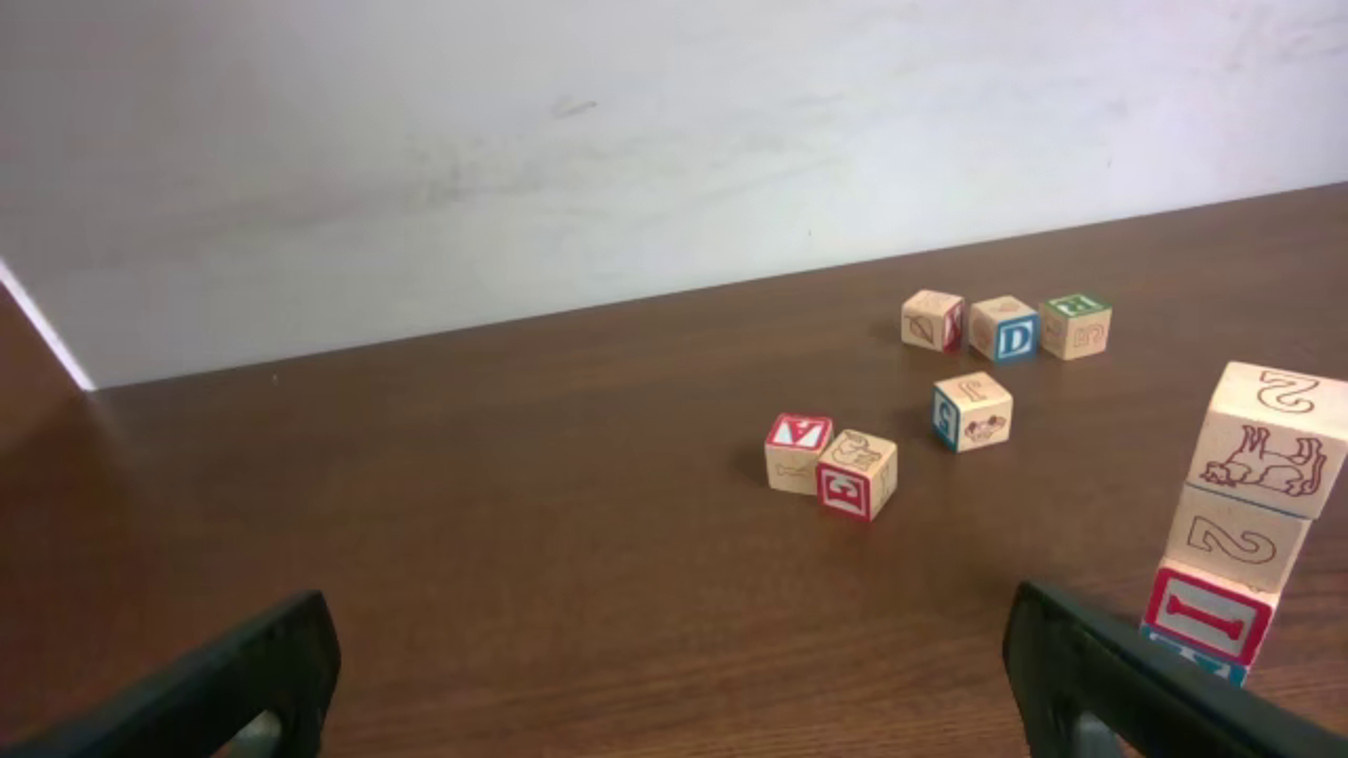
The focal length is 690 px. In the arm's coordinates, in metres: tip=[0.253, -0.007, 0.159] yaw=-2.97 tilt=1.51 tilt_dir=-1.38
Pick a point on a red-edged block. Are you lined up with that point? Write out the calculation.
Red-edged block: pixel (1205, 609)
Where the gripper would land if lowered straight down: below the image
Offset right in the image ~ 0.154 m
Offset up in the image ~ 0.088 m
Image right, in the arm's axes = (cos(yaw), sin(yaw)) = (cos(-2.97), sin(-2.97)) = (-0.985, -0.171)
Image up, in the arm's axes = (-sin(yaw), cos(yaw)) = (0.171, -0.985)
Move = offset right * image right + offset up * image up = 0.154 * (-0.985, -0.171) + 0.088 * (0.171, -0.985) = (-0.137, -0.113) m
New position = tip + move = (0.253, -0.007) + (-0.137, -0.113) = (0.116, -0.120) m
Distance to move = sqrt((-0.137)**2 + (-0.113)**2) = 0.178 m
Lined up (within 0.02 m)? 0.178 >= 0.02, so no
